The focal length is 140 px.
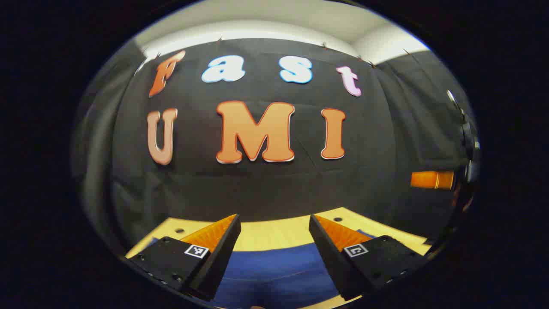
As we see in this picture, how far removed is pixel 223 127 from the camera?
20.51 inches

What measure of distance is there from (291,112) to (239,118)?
219 mm

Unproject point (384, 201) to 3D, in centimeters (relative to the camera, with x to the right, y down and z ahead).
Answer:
(63.4, 29.5, 55.9)

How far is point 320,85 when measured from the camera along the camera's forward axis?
0.56 m

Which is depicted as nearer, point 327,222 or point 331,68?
point 327,222

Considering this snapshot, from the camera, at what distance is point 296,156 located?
596mm

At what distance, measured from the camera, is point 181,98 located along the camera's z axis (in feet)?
1.59

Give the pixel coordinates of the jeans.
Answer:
(274, 266)

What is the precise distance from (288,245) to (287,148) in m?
0.45

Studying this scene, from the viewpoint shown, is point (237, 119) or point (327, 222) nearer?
point (327, 222)

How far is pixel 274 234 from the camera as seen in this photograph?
50.4 cm

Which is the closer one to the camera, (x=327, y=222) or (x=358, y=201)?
(x=327, y=222)

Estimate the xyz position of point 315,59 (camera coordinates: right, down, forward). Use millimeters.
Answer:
(228, -598, 543)

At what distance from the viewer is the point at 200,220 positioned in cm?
54.1

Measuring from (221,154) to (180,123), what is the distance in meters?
0.26

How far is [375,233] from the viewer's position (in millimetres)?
334

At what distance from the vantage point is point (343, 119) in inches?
23.14

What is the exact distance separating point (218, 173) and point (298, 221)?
1.492 feet
